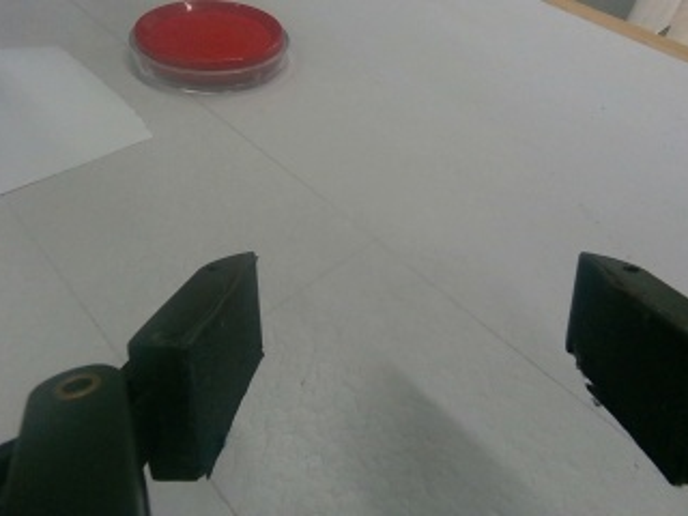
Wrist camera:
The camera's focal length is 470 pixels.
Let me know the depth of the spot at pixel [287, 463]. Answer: 12.2 cm
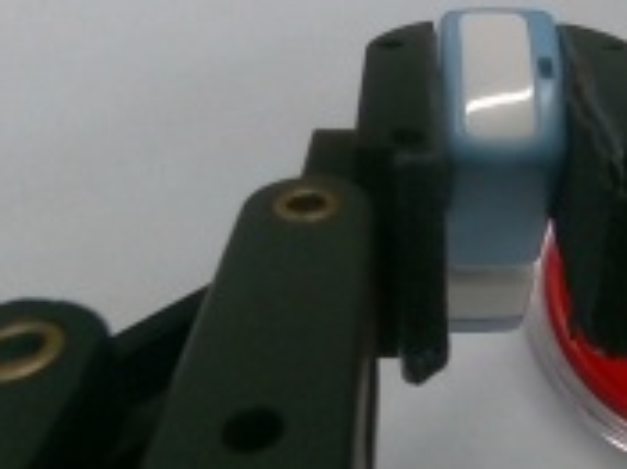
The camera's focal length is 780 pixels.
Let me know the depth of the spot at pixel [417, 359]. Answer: 9.3 cm
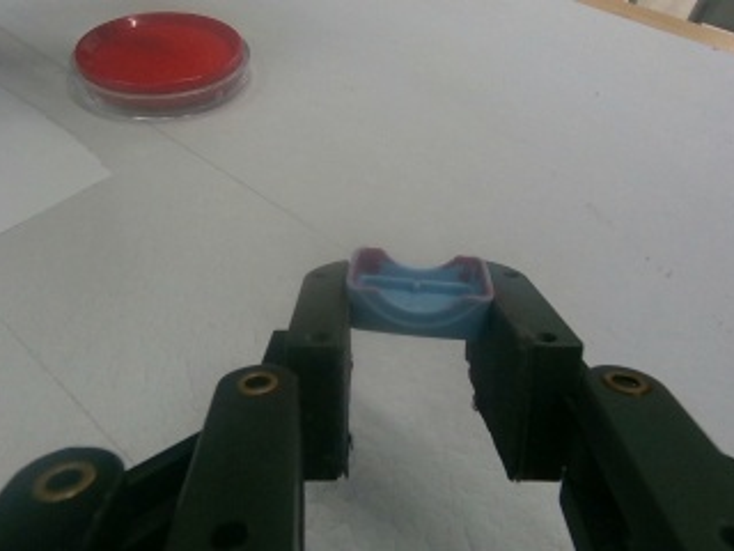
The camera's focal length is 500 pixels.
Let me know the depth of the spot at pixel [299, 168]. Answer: 20.3 cm
